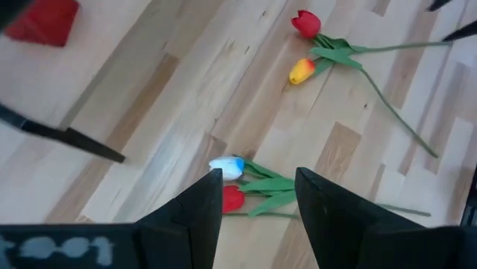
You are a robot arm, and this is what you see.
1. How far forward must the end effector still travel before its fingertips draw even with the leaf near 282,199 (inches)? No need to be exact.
8 in
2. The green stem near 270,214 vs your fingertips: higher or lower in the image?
Lower
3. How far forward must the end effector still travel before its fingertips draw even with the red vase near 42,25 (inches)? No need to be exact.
5 in
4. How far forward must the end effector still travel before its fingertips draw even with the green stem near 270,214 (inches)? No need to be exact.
8 in
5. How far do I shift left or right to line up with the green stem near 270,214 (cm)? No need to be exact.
3 cm to the right
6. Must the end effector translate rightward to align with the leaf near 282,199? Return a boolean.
True
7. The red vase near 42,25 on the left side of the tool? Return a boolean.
True
